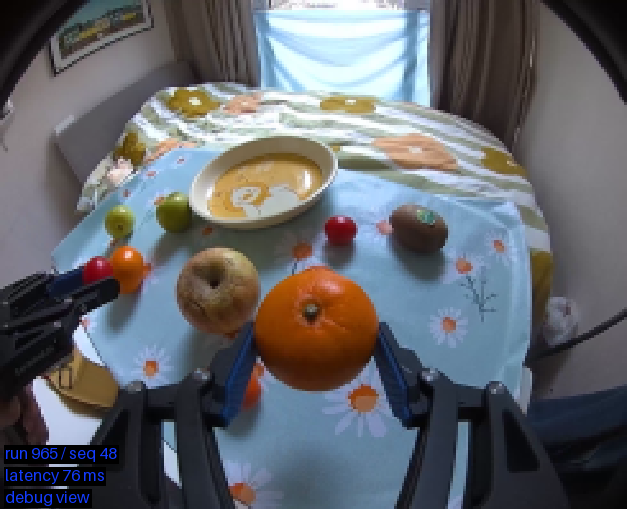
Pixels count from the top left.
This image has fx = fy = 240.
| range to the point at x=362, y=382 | 17.4 centimetres. |
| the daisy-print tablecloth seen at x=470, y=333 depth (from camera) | 18.4 centimetres. |
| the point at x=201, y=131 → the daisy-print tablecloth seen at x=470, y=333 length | 124.8 centimetres. |
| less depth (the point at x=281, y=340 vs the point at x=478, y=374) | The point at x=281, y=340. |
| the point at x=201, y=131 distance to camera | 93.5 centimetres. |
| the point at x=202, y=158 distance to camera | 40.3 centimetres. |
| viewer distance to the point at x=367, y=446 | 14.3 centimetres. |
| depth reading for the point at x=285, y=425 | 15.8 centimetres. |
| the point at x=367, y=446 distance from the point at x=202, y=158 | 50.9 centimetres. |
